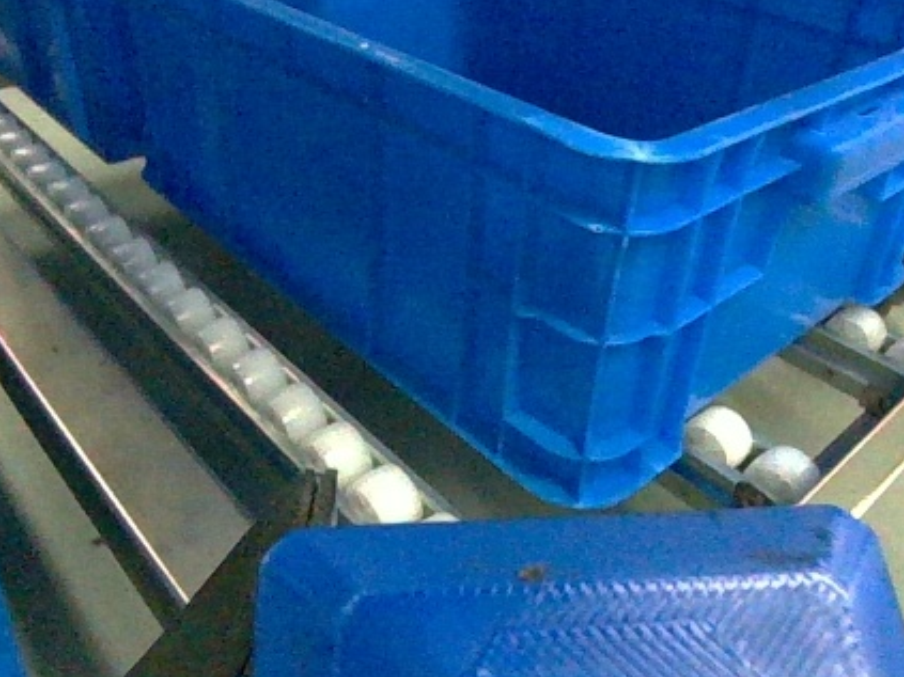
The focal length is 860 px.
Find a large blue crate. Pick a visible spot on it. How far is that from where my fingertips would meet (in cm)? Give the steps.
Where the fingertips would meet: pixel (535, 482), depth ≈ 10.0 cm
Large blue crate: pixel (567, 163), depth ≈ 29.2 cm
Ahead = object depth − fingertip depth = 29.2 − 10.0 = 19.2 cm
Right of the fingertips ≈ 2.7 cm
Down from the fingertips ≈ -6.5 cm
Straight-line distance = √(ahead² + right² + down²) = √(19.2² + 2.7² + (-6.5)²) = 20.4 cm
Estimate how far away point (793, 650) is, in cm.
6.9
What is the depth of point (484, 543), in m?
0.069
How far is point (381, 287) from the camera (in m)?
0.412
